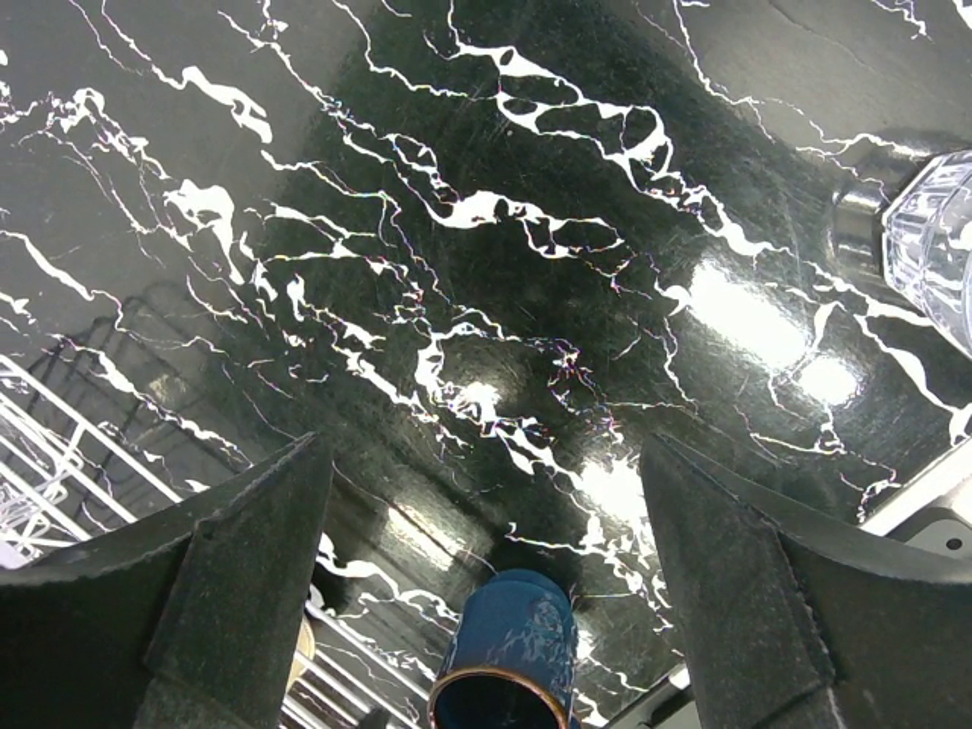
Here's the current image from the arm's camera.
Operator: Quick one: fingertip distance to the blue cup seen at (509, 638) in cm?
Robot: 16.0
